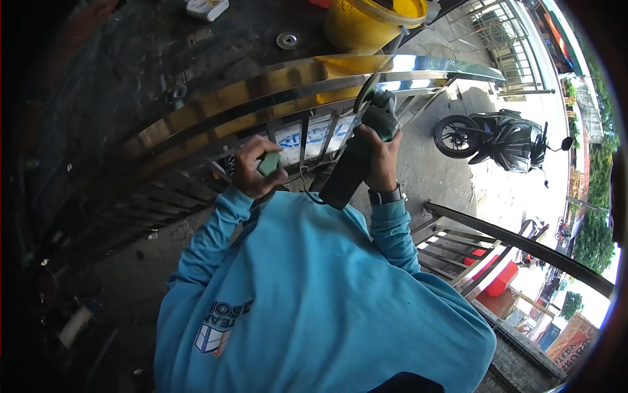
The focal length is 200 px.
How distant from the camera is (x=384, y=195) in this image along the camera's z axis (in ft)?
1.192

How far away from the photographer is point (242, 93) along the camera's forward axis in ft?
7.527

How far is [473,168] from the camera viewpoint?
6.087 ft

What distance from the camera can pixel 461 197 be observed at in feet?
6.122

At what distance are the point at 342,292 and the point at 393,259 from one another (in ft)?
0.626

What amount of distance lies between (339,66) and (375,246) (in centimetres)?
59.3

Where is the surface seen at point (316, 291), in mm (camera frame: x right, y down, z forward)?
(-1, 115, 230)

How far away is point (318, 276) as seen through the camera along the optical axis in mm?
261

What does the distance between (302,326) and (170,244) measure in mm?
1637

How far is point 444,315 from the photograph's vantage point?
182 millimetres

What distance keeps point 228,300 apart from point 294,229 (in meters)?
0.190

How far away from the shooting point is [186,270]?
11.48 inches

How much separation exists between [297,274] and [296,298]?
45mm

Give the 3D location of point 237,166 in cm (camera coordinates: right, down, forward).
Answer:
(-14.9, -5.9, 35.1)

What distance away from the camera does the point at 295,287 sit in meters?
0.232

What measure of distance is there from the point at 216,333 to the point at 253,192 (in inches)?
9.59

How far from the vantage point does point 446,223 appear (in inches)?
70.68

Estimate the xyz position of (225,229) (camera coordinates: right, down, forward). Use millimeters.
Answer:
(-175, 59, 349)
